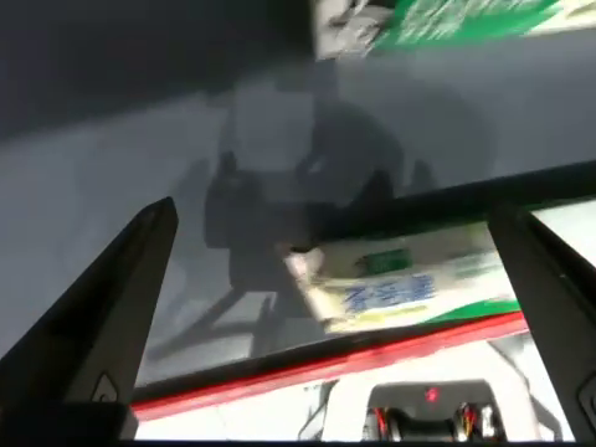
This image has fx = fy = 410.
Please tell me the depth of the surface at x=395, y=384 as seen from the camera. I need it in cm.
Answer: Around 84.4 cm.
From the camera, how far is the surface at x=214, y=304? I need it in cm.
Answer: Around 20.0 cm.
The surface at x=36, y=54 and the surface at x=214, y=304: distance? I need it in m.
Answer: Around 0.157 m.
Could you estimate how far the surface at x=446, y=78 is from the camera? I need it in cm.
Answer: Around 19.9 cm.
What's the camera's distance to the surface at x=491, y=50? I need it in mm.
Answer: Around 198 mm.
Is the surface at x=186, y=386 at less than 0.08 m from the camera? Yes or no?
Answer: No.
